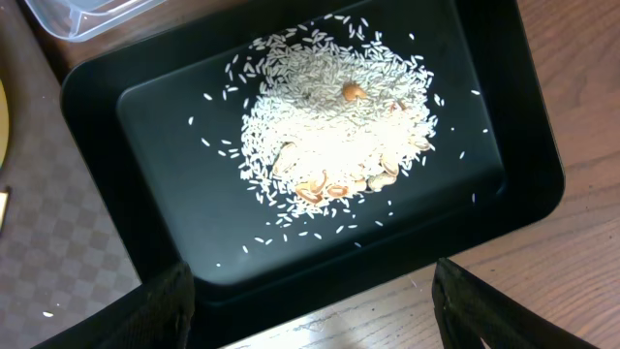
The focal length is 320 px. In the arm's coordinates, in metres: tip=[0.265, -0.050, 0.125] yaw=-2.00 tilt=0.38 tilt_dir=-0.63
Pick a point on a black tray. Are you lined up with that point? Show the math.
Black tray: at (175, 145)
Spot straight below the gripper: (293, 211)
Gap right in the image ≈ -0.082 m
Gap up in the image ≈ 0.047 m
Image right, in the arm's axes = (cos(yaw), sin(yaw)) = (cos(-2.00), sin(-2.00)) = (-0.416, -0.909)
Image up, in the arm's axes = (-sin(yaw), cos(yaw)) = (0.909, -0.416)
Move = gap right * image right + gap up * image up = -0.082 * (-0.416, -0.909) + 0.047 * (0.909, -0.416) = (0.077, 0.055) m
Goal = tip + move = (0.265, -0.050) + (0.077, 0.055) = (0.342, 0.005) m
Distance to move = sqrt(0.077^2 + 0.055^2) = 0.095 m
Lined up (within 0.02 m)? 0.095 >= 0.02, so no
